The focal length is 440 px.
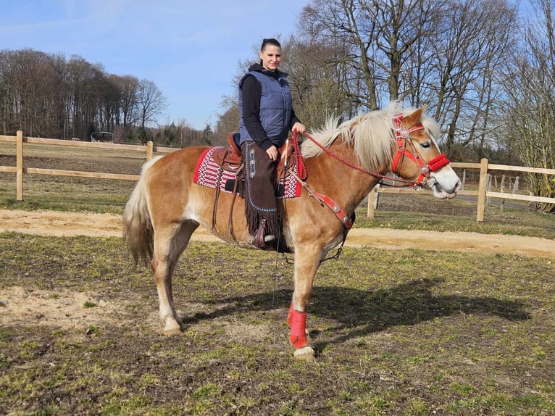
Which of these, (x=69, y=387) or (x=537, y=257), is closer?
(x=69, y=387)

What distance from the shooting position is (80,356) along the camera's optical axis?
3.95 m

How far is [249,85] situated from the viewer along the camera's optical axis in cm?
421

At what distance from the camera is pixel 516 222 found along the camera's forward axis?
15.0 m

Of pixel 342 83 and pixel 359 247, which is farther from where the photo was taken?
pixel 342 83

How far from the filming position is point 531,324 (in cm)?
542

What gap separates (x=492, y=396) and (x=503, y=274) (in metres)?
5.07

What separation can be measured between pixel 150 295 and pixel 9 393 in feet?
8.59

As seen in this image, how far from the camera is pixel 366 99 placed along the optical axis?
29.3 m

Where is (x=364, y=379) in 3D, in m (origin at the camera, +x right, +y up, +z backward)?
(0.74, -1.46, -3.76)

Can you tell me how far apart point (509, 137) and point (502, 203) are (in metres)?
4.82

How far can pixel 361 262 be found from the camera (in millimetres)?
8398

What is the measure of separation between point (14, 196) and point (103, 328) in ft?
34.5

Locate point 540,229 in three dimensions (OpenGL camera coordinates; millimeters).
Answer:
(7923, -643, -13281)

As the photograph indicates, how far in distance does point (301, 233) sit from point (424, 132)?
1486 millimetres

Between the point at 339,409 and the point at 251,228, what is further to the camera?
the point at 251,228

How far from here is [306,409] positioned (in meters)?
3.25

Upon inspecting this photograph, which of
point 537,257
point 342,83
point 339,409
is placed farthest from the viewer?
point 342,83

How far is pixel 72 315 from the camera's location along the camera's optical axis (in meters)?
4.93

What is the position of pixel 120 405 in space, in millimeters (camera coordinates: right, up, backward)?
(-1127, -1418, -3172)

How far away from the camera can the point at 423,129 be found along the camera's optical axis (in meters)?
4.13

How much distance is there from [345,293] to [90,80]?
82148 millimetres

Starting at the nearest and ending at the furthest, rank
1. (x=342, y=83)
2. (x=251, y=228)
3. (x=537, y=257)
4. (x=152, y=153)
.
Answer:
(x=251, y=228) < (x=537, y=257) < (x=152, y=153) < (x=342, y=83)
